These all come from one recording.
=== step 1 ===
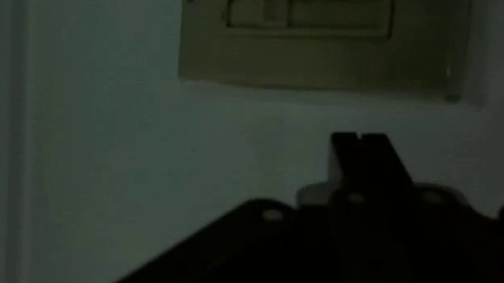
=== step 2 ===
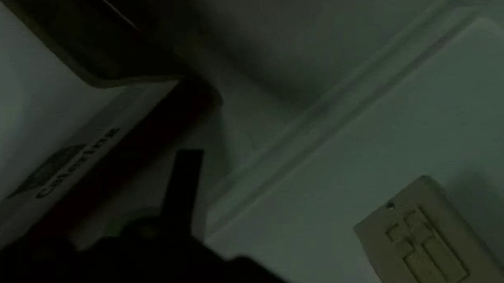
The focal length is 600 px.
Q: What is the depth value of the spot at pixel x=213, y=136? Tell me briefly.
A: It's about 71.3 centimeters away.
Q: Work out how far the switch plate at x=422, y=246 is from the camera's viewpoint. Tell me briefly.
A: 41.1 centimeters.
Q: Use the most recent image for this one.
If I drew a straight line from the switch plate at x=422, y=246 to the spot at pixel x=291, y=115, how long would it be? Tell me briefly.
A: The distance is about 26.1 centimeters.
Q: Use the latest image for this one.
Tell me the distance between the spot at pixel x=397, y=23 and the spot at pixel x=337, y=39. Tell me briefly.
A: Just about 7.4 centimeters.
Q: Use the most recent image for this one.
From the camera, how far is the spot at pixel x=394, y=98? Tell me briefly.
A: Around 56.1 centimeters.
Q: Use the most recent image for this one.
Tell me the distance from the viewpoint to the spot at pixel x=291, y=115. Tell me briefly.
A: Approximately 64.1 centimeters.
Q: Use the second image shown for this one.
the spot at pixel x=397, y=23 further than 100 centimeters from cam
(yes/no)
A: No.
